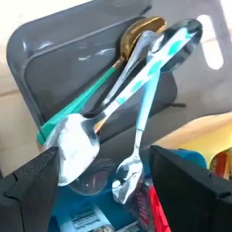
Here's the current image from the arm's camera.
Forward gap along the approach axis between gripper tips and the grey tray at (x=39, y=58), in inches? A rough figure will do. 6in
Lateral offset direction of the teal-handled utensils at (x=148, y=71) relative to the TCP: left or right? right
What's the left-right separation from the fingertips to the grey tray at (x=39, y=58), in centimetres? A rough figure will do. 6cm to the left
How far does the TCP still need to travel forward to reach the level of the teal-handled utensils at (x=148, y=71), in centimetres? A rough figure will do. 11cm
